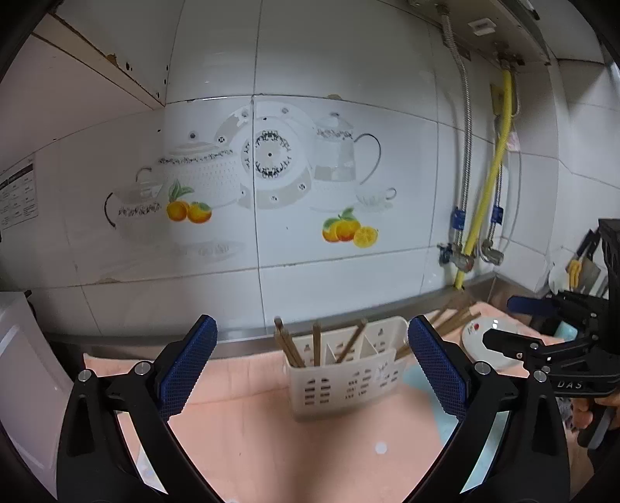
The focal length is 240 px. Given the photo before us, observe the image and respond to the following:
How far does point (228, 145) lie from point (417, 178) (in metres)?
0.31

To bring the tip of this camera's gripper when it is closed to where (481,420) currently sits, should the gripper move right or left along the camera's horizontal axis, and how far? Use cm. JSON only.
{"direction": "right", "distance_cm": 4.8}

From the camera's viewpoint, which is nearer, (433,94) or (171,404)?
(171,404)

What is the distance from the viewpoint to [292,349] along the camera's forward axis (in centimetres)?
23.0

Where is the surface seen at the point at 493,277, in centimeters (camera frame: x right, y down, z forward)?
(51.9, 7.8, 53.8)

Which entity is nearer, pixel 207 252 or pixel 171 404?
pixel 171 404

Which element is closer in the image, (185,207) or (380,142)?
(185,207)

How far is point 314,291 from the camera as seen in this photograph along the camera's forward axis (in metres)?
0.39

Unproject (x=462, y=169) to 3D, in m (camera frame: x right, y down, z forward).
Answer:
(0.313, -0.169, 0.406)

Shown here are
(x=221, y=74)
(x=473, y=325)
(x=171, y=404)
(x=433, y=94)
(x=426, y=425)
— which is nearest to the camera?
(x=171, y=404)

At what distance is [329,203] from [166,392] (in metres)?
0.32

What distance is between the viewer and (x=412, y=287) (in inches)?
18.25

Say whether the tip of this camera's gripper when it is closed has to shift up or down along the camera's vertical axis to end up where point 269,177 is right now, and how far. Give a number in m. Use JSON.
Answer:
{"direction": "up", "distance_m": 0.133}

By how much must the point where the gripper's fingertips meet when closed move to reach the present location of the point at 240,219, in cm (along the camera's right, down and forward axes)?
(-9.8, -7.7, 18.6)

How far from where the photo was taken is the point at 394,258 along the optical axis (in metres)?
0.42

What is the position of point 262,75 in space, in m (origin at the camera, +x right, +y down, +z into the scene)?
(-0.067, -0.237, 0.255)

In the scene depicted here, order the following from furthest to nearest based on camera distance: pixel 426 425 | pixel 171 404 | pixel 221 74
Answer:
1. pixel 426 425
2. pixel 221 74
3. pixel 171 404

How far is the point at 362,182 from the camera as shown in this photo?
1.156 feet

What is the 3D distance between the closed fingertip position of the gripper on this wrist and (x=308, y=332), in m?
0.27

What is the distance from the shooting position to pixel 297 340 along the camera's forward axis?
12.57 inches

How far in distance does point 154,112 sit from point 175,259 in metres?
0.21

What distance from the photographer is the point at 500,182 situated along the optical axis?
1.321 feet

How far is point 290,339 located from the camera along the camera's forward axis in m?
0.22

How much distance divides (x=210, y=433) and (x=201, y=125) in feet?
1.48

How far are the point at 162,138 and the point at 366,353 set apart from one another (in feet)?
1.44

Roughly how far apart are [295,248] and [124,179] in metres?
0.28

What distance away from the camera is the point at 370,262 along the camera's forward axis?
40.6cm
